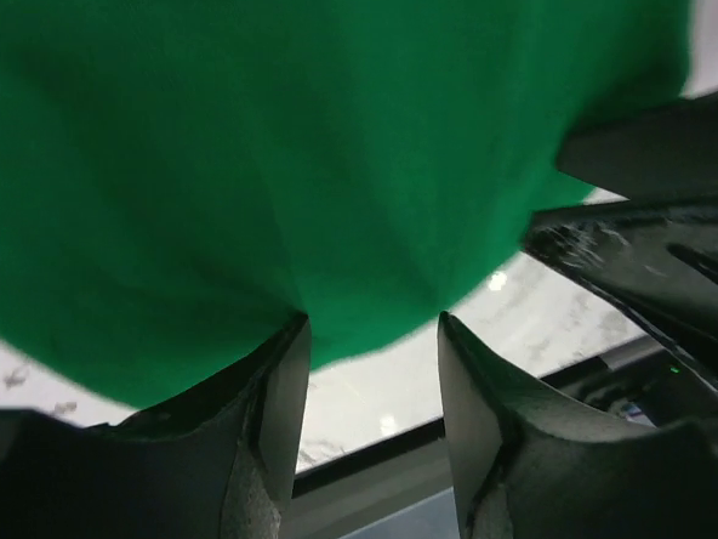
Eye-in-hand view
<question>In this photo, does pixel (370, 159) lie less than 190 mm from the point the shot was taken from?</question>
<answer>Yes.</answer>
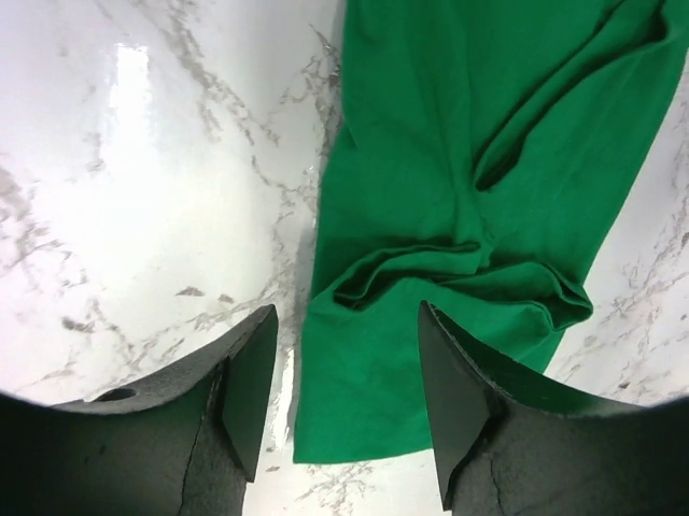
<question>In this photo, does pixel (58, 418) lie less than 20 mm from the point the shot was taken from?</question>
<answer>No.</answer>
